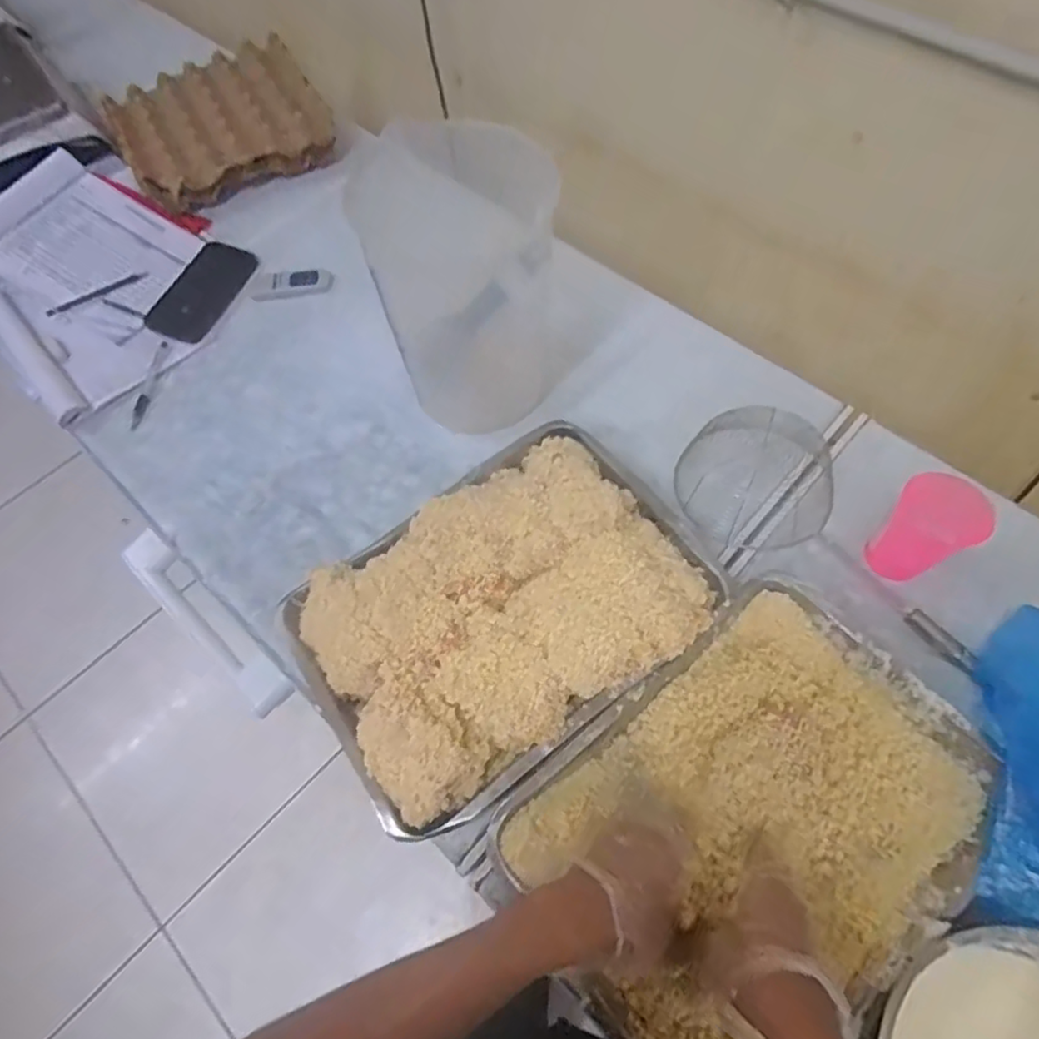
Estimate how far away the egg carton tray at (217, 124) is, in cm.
101.8
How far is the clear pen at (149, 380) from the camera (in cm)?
81.6
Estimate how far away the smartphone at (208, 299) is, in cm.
88.8
